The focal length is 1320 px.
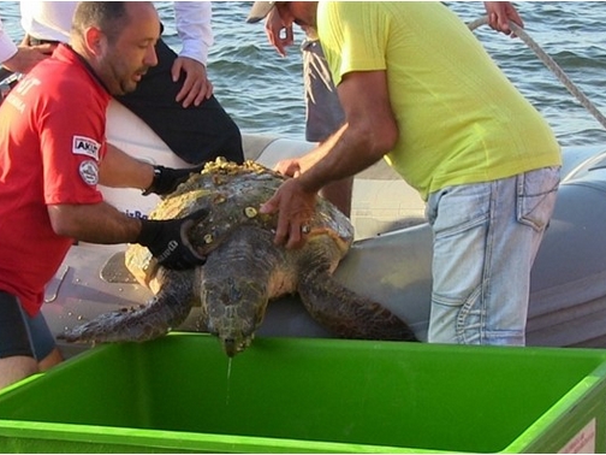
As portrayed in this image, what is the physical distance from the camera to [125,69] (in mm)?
4049

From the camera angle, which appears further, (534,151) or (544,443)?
(534,151)

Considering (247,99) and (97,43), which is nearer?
(97,43)

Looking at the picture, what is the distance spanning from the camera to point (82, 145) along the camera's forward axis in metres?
3.92

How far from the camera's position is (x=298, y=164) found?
4.90m

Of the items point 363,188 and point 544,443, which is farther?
point 363,188

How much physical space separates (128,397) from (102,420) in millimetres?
129

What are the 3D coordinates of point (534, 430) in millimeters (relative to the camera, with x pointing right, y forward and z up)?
(546, 3112, -478)

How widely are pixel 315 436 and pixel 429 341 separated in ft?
1.55

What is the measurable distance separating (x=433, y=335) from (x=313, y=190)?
59 cm

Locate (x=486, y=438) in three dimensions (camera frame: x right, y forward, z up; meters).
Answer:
(0.53, 3.83, -0.61)

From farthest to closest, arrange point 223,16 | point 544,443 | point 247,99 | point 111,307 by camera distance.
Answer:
point 223,16, point 247,99, point 111,307, point 544,443

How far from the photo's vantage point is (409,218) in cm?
575

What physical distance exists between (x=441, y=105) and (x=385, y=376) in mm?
825

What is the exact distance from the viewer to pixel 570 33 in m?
12.0

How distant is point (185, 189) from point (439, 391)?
61.6 inches

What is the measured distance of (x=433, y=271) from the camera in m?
4.16

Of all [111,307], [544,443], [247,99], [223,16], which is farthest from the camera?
[223,16]

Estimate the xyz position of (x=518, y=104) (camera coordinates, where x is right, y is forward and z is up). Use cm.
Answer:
(66, 403, 38)

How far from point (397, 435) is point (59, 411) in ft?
3.30

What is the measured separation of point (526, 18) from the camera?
481 inches

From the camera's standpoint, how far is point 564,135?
30.2 feet

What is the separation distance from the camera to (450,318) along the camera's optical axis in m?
4.11
